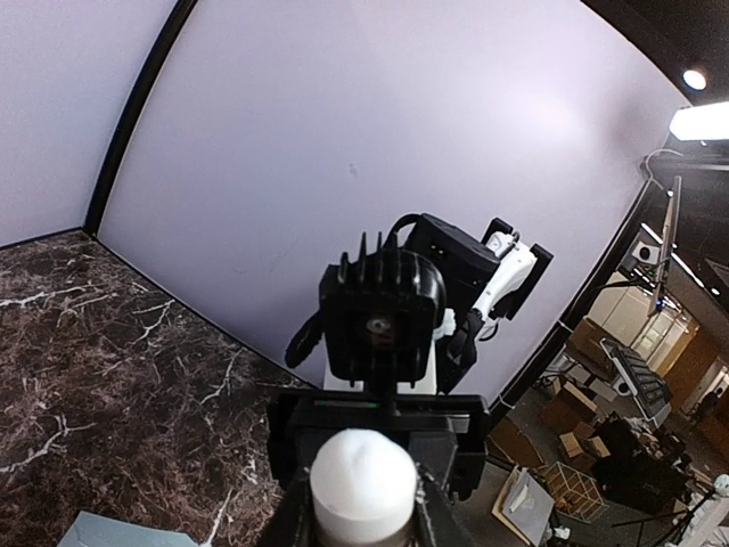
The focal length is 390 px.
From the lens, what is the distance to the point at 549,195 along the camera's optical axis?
0.658m

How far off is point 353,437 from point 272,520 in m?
0.024

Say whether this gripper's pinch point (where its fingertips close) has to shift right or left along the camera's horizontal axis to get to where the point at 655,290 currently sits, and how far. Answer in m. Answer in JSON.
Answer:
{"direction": "right", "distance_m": 0.487}

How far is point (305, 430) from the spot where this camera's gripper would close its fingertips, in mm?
64

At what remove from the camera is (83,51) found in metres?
0.503

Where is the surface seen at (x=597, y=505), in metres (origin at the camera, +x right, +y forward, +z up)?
(1.752, 2.108, -1.661)

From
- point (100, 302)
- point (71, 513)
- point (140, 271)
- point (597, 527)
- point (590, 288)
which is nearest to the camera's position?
point (71, 513)

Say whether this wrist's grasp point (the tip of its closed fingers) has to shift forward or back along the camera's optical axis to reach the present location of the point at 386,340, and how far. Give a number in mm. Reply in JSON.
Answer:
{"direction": "forward", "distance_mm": 37}

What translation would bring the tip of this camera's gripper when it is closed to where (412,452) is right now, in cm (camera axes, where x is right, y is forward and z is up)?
(2.0, 4.8, -1.5)

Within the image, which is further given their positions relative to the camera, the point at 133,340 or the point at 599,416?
the point at 599,416

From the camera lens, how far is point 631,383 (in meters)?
0.533

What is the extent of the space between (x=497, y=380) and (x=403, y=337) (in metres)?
0.723

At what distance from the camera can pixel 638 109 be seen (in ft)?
1.913

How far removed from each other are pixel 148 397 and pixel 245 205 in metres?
0.410

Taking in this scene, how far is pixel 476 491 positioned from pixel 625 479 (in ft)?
9.833

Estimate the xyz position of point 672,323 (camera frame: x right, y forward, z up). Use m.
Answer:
(3.762, 3.548, -0.566)

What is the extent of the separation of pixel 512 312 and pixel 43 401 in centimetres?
63.2

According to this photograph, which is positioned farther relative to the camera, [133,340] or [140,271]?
[140,271]

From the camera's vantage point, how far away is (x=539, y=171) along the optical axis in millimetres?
650

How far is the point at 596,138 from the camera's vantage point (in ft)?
2.019

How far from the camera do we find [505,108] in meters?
0.631

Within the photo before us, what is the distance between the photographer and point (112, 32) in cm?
53.5

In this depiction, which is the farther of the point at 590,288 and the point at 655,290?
the point at 590,288

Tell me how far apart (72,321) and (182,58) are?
22.32 inches

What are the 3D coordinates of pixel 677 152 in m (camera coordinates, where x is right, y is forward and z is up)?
(0.562, 0.497, 0.214)

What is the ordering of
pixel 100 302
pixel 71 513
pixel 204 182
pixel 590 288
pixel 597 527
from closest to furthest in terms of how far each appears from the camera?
pixel 71 513, pixel 100 302, pixel 590 288, pixel 204 182, pixel 597 527

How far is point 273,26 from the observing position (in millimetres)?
647
